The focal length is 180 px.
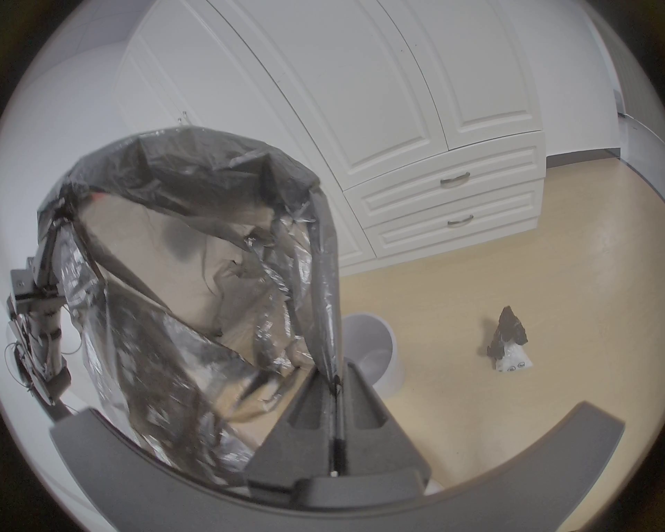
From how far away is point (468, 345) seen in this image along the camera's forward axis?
1.515 ft

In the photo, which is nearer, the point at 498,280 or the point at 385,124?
the point at 385,124

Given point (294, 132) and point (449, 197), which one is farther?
point (449, 197)

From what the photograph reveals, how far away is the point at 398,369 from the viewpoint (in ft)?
1.380

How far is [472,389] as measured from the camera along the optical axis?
0.372 meters

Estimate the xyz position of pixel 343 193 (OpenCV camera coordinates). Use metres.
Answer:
(0.043, -0.277, 0.652)

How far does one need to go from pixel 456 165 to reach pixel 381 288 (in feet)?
1.923

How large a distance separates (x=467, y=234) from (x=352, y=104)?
0.666 metres

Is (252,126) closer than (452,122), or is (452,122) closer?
(452,122)

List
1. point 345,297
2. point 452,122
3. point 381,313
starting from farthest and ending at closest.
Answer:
point 345,297, point 381,313, point 452,122

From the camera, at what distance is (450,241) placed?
27.73 inches

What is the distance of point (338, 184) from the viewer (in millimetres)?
629

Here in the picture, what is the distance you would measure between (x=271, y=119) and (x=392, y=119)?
393mm

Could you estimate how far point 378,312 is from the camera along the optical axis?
2.417 ft

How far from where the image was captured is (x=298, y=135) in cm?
51.8

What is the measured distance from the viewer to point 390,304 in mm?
738

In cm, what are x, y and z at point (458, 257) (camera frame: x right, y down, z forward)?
(56.2, -4.2, 70.1)

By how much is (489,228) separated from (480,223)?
56 mm

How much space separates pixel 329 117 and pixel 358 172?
209 mm

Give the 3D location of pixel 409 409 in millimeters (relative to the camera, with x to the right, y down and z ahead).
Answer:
(232, 429, 429)

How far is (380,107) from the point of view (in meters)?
0.417

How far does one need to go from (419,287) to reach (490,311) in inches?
11.56

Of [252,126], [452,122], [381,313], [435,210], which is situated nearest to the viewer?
[452,122]
